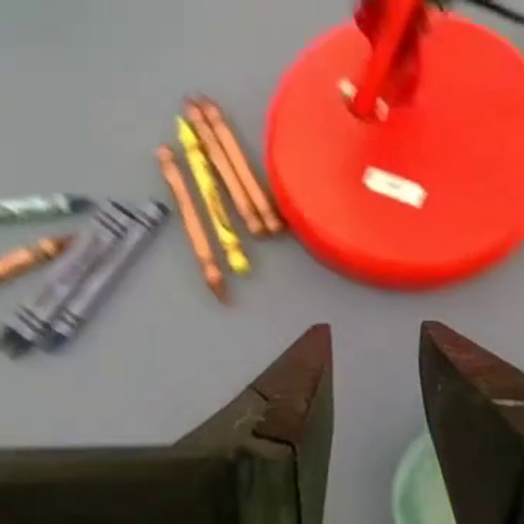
Input: Tell me how the hand must move, in its own frame, to be at the yellow crayon located at [205, 182]. No need to be exact. Reply in plain English.
Output: To land the fingertips on the yellow crayon located at [205, 182], translate the gripper 7cm to the left, 1cm up and 16cm forward.
